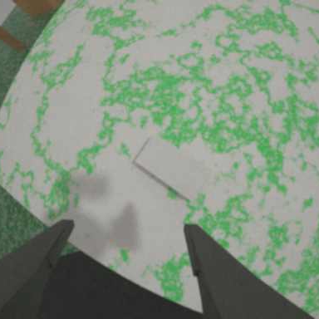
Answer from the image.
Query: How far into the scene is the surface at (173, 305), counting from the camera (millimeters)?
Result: ~729 mm
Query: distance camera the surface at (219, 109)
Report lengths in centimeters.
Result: ~23.9 cm
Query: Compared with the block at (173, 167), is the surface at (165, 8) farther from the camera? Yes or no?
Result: yes
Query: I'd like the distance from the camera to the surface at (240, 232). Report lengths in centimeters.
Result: ~20.6 cm
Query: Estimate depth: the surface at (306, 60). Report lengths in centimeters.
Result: ~21.6 cm
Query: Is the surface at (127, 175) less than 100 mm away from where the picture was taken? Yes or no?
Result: no
